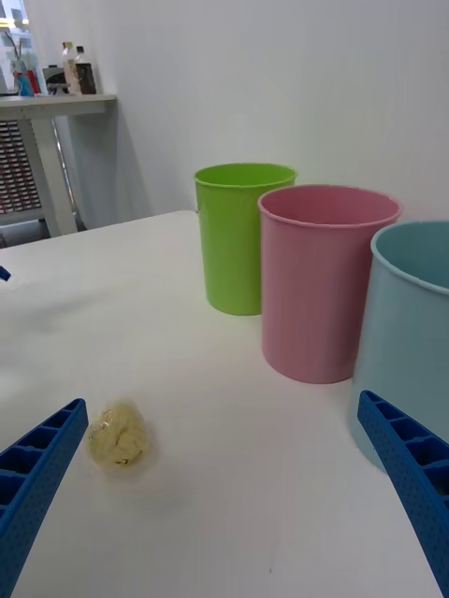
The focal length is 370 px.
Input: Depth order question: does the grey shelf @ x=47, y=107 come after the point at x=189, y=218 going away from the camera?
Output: Yes
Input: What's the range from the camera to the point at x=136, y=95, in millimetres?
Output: 1300 millimetres
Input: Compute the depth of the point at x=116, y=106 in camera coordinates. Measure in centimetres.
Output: 152.1 centimetres
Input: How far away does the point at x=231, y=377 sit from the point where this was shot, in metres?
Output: 0.507 metres
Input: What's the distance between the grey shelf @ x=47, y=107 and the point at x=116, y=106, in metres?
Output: 0.270 metres
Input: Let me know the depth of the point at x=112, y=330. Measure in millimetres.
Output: 611 millimetres
